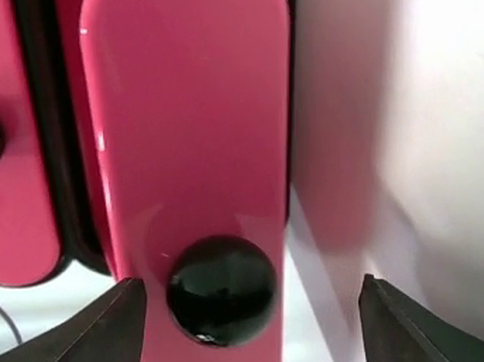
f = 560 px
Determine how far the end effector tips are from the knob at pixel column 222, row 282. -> The fingertips are 9 mm from the knob at pixel column 222, row 282.
